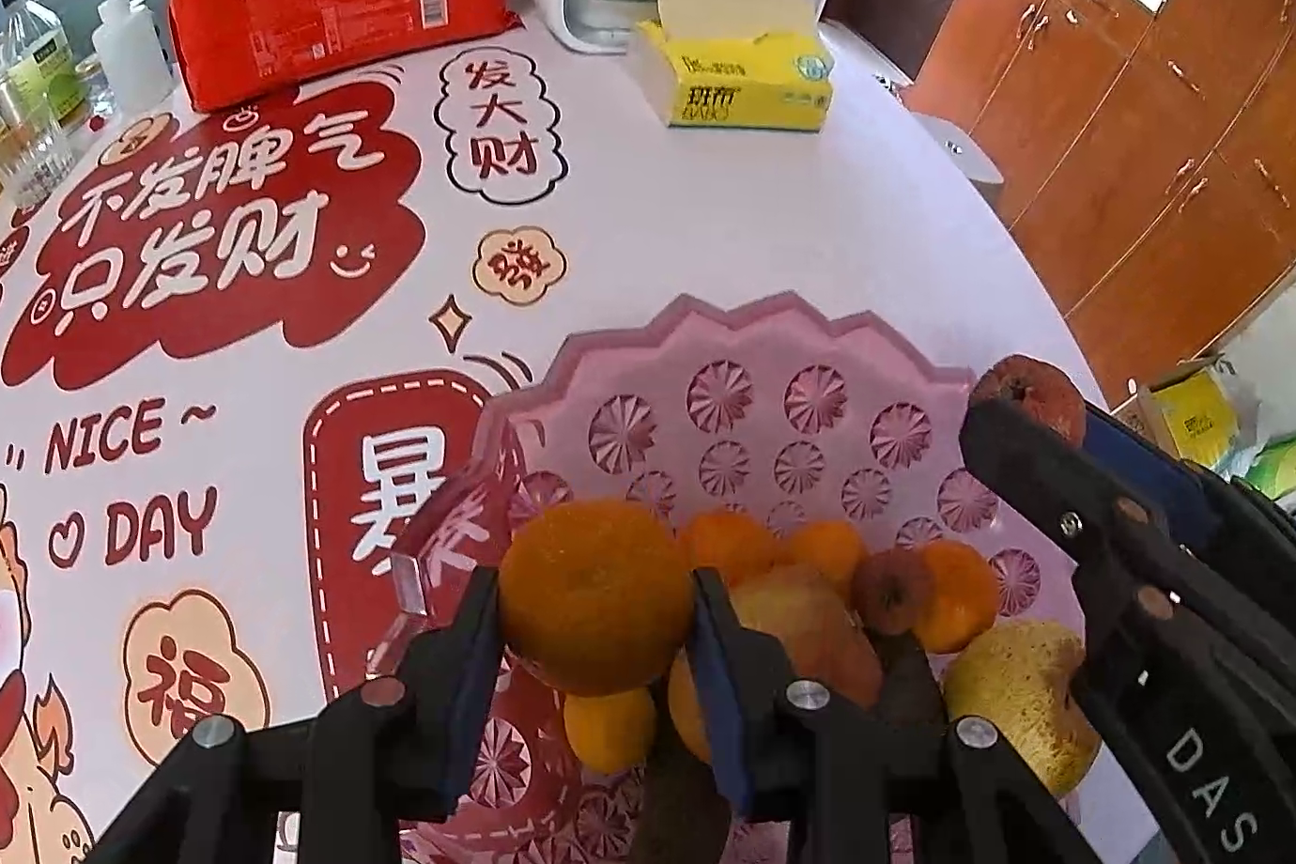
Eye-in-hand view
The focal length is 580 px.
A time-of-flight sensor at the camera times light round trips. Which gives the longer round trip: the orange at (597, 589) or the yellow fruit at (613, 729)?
the yellow fruit
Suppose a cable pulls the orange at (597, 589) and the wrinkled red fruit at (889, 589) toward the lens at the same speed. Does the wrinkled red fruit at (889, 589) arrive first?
no
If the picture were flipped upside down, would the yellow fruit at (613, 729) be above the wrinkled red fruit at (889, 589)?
yes
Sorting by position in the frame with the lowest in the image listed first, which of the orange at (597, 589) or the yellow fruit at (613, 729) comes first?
the yellow fruit
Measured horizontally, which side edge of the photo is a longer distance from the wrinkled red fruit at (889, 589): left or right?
left
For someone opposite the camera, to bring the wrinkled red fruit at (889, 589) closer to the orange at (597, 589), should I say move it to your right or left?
right
